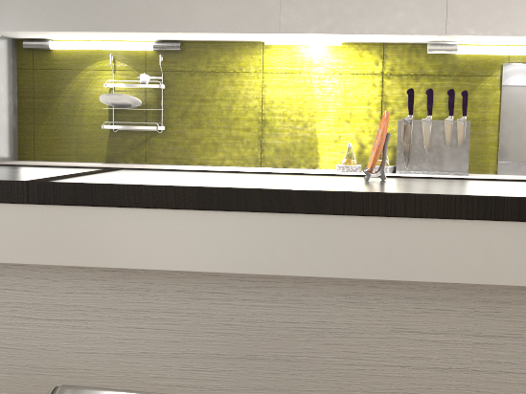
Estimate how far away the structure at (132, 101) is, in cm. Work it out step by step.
Edges: (112, 54), (112, 131)
True size ≈ 33.7 cm
Size in the image = 131 − 54 = 77 px
Focal length ≈ 850 px
Distance from the camera = focal length × true size ÷ size in the image = 850 × 33.7 ÷ 77 = 372.0 cm
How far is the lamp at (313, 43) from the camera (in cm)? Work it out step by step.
Edges: (264, 43), (342, 43)
True size ≈ 33.6 cm
Size in the image = 342 − 264 = 78 px
Distance from the camera = focal length × true size ÷ size in the image = 850 × 33.6 ÷ 78 = 366.2 cm
